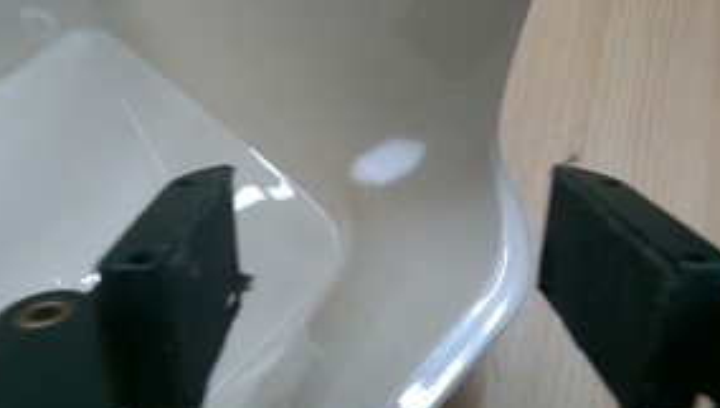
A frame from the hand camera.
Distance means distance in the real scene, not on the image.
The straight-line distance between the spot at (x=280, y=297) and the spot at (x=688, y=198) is 120mm.
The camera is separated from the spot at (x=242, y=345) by 139mm.
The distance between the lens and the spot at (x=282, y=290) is 145mm.
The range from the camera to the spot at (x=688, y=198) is 160mm.
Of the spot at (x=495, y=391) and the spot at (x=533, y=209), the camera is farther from the spot at (x=533, y=209).
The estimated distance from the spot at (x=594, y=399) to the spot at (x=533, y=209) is 53mm.
